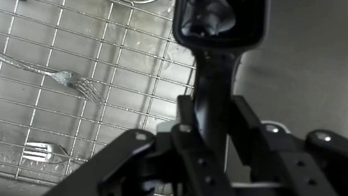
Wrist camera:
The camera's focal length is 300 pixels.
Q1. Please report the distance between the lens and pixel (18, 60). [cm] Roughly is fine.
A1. ~38cm

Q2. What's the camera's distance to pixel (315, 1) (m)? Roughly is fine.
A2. ~0.34m

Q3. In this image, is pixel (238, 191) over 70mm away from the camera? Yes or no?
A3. yes

